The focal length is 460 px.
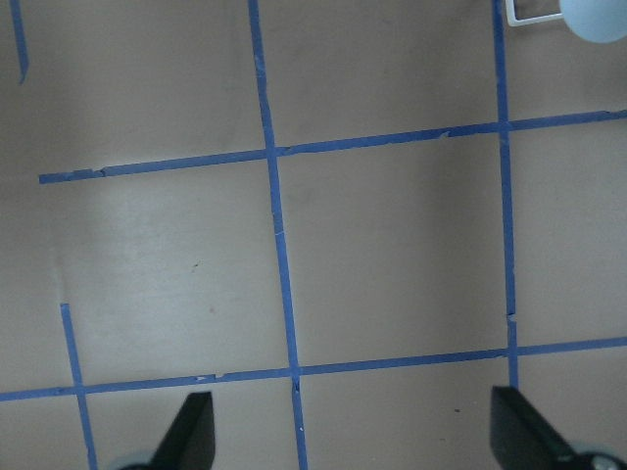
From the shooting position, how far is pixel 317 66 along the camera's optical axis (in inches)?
17.88

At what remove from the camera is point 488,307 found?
1.612ft

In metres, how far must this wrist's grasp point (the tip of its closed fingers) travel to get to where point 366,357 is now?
0.355

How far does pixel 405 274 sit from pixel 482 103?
0.191 metres

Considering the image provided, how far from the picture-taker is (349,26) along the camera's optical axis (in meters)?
0.448

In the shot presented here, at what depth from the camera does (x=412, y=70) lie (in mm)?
453

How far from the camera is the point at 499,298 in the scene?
0.489 metres

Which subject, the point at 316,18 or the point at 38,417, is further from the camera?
the point at 38,417

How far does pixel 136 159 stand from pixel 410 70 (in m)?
0.295

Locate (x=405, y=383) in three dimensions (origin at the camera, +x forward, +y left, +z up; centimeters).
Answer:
(50.8, -10.1, -16.4)

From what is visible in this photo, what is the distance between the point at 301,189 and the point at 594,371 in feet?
1.245

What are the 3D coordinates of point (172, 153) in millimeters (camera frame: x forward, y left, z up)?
(473, 147, 87)

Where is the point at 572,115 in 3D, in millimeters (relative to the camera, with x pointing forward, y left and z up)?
(455, -258, 122)

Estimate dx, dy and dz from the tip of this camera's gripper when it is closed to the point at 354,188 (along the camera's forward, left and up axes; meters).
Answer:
(0.313, -0.029, 0.108)

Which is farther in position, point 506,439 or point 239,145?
point 239,145

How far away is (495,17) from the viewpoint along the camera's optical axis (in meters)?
0.443

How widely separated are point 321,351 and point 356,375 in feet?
0.157

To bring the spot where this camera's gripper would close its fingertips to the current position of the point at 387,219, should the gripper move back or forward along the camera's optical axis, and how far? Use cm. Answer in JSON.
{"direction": "forward", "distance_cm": 31.8}

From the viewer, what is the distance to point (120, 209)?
0.484 meters

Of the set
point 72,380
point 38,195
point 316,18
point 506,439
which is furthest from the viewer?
point 72,380

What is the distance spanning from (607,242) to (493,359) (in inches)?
6.80

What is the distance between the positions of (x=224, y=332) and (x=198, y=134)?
0.215 meters

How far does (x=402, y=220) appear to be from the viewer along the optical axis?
1.568ft

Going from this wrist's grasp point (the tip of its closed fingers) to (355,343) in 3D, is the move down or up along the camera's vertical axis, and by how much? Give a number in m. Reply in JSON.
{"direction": "down", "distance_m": 0.060}

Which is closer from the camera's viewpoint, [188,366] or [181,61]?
[181,61]

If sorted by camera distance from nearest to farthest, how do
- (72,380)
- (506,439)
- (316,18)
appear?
(506,439), (316,18), (72,380)

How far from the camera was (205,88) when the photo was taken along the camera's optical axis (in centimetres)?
46.1
